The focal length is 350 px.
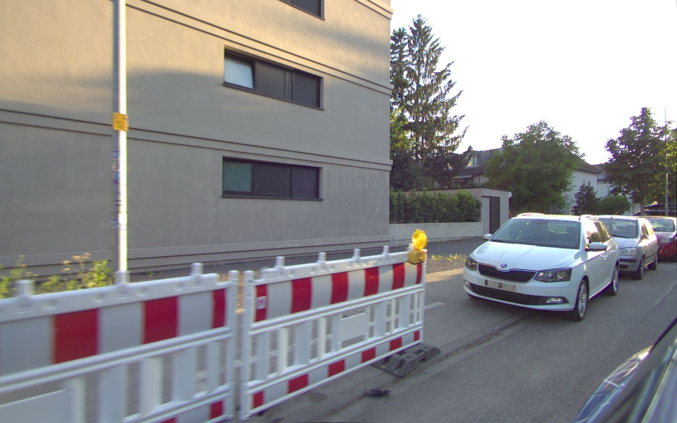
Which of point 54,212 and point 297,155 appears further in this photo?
point 297,155

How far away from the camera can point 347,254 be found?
1154 centimetres

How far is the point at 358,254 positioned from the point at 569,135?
84.8ft

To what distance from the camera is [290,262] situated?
32.2 feet

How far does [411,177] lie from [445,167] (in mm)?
9760

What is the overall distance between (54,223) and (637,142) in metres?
30.1

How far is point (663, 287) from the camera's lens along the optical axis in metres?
7.18

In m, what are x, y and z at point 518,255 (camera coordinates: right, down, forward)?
(2.75, 0.69, 5.22)

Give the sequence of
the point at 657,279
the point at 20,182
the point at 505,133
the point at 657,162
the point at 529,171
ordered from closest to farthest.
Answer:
the point at 20,182
the point at 657,279
the point at 657,162
the point at 529,171
the point at 505,133

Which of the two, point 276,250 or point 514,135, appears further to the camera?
point 514,135

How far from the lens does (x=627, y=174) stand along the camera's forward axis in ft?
73.9

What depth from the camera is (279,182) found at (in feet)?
35.2

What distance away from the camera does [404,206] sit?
15.2m

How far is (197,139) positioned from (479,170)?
36877 mm

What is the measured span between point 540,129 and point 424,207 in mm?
19811

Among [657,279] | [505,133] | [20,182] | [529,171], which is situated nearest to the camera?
[20,182]

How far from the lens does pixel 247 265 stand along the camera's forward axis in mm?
9173

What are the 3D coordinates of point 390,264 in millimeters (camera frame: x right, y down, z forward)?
(1505, 1488, 9404)

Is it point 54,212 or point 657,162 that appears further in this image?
point 657,162

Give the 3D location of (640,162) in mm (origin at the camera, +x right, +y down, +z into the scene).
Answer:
(19773, -2777, 22557)

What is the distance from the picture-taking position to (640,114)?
908 inches

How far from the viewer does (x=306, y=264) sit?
9.48 m

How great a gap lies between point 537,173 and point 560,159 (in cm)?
236
